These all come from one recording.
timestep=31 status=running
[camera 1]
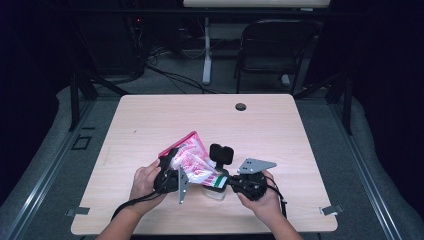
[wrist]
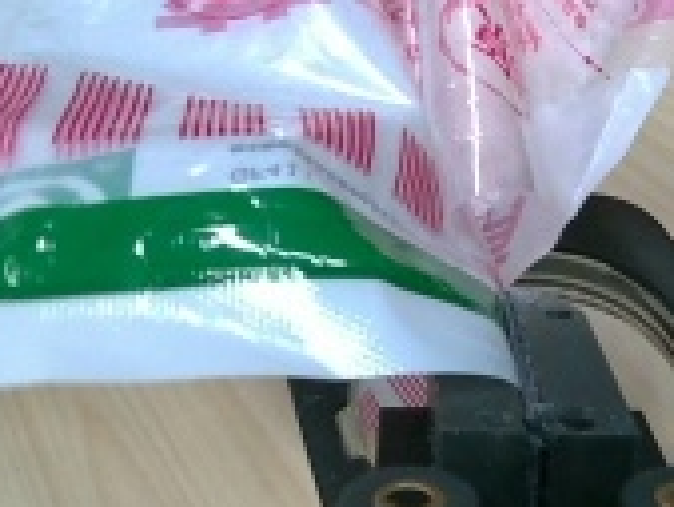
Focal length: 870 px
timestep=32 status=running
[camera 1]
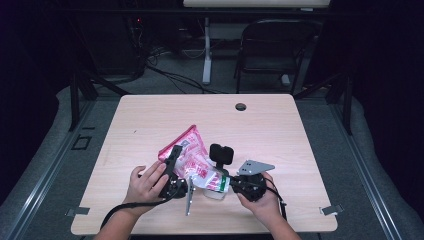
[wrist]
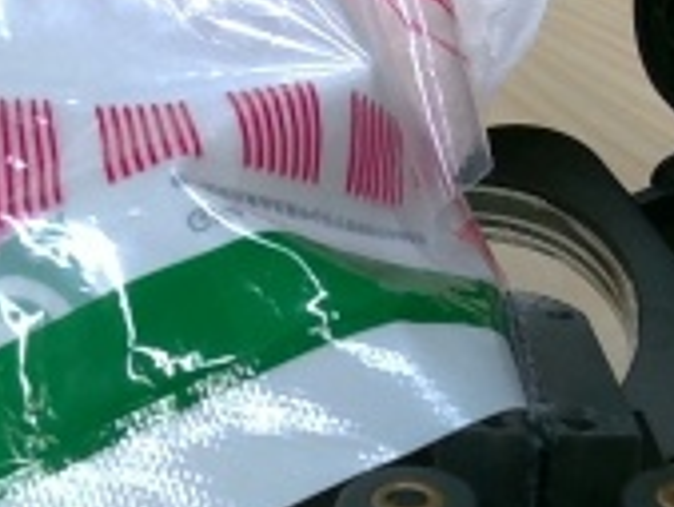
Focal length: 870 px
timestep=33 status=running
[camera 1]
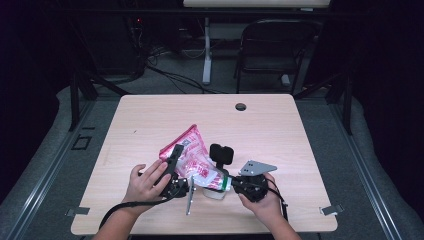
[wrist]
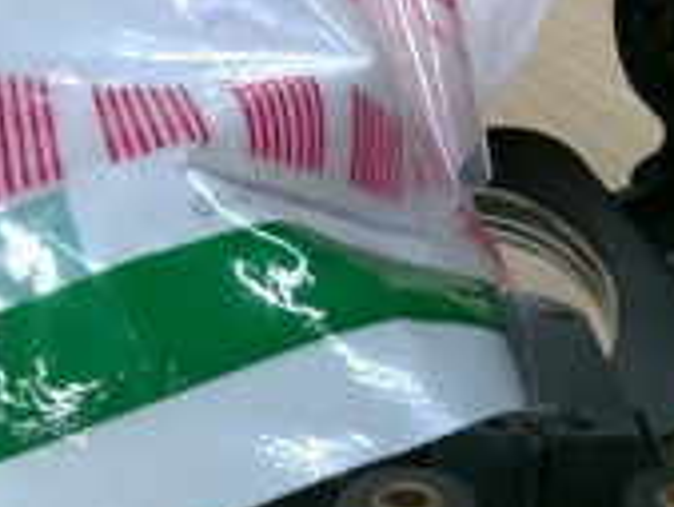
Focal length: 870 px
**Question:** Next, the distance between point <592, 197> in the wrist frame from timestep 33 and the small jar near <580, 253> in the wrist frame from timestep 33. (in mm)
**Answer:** 10

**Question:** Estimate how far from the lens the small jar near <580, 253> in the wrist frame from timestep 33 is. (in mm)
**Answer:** 141

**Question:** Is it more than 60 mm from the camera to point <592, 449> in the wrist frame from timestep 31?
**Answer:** Yep

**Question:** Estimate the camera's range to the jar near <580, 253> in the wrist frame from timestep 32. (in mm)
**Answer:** 141

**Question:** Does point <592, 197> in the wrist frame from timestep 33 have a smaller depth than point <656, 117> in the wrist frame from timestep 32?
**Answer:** Yep

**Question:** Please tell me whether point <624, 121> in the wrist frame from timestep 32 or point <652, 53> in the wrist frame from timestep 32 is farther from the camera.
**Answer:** point <624, 121> in the wrist frame from timestep 32

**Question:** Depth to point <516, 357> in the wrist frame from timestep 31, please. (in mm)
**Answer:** 92

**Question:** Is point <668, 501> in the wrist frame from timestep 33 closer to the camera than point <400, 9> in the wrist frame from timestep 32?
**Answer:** Yep

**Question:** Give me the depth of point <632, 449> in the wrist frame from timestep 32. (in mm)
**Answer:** 76

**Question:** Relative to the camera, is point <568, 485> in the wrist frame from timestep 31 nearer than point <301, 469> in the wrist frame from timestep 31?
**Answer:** Yep

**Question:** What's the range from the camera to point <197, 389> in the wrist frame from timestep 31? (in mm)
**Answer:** 258

